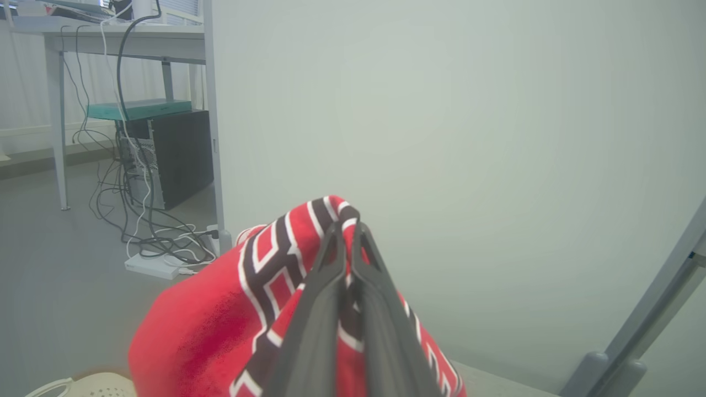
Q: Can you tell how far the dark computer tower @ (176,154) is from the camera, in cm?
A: about 141.9 cm
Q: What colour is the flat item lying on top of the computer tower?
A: Teal
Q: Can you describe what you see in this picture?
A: My gripper is holding up a red cloth with a black and white pattern in front of a pale panel, with a desk, a dark computer tower and tangled cables on the left.
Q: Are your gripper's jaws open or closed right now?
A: Closed, pinching some fabric
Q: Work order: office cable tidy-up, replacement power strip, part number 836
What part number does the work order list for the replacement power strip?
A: 836
